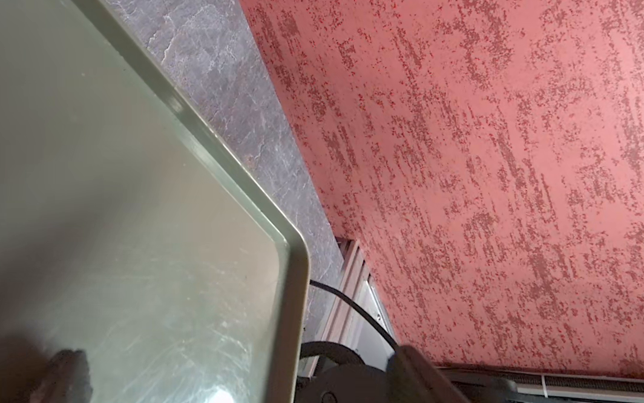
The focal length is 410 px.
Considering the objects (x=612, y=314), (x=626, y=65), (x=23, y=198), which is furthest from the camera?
(x=612, y=314)

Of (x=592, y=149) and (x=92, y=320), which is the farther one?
(x=592, y=149)

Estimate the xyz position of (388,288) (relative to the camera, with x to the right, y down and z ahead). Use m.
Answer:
(0.114, 0.147, 0.844)

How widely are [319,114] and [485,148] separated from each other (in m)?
0.250

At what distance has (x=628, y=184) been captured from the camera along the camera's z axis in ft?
2.101

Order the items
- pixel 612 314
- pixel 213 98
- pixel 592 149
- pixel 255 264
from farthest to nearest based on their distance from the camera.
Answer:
pixel 612 314
pixel 592 149
pixel 213 98
pixel 255 264

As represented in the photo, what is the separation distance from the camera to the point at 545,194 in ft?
2.220

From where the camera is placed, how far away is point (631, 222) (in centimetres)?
66.6

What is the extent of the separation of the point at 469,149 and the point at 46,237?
0.648 meters

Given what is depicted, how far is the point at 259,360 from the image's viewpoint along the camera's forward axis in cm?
16.4

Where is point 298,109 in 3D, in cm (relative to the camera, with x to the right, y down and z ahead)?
(-4.4, -15.1, 70.2)

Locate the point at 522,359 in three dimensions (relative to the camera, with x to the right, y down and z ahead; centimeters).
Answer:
(33.0, 24.3, 83.8)

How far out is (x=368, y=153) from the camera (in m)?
0.713

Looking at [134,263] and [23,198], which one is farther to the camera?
[134,263]

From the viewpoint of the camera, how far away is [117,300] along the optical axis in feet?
0.356

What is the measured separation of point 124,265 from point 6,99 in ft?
0.173

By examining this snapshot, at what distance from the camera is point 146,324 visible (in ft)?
0.382

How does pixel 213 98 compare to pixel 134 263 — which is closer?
pixel 134 263

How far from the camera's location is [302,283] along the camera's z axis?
0.614 ft

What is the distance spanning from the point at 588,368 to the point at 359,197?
0.434m

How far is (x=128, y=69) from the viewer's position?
0.386ft

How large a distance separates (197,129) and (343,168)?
60.6 cm
